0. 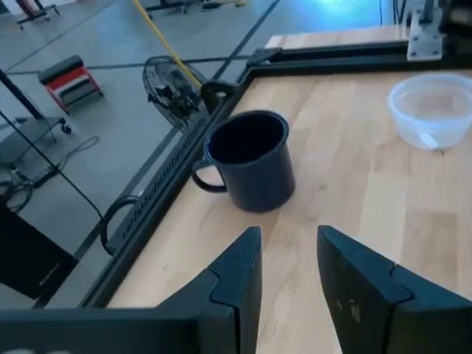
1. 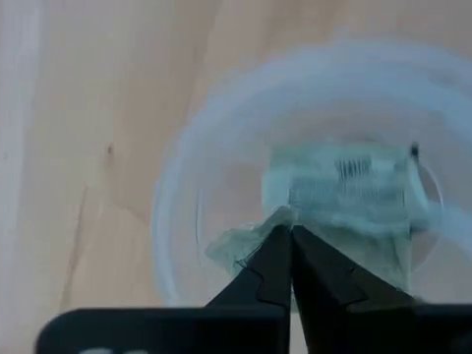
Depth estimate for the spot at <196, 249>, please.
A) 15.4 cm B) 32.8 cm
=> A
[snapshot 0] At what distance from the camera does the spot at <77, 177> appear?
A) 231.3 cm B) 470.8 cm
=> A
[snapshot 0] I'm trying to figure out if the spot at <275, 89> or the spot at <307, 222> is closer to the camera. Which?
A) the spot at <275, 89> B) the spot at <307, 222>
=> B
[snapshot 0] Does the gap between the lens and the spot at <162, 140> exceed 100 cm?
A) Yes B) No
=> A
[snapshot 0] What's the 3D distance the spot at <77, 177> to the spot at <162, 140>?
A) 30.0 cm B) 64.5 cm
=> B
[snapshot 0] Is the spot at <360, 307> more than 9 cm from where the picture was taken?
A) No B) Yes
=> A
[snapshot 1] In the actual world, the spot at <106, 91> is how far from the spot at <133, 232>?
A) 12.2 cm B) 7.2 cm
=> B
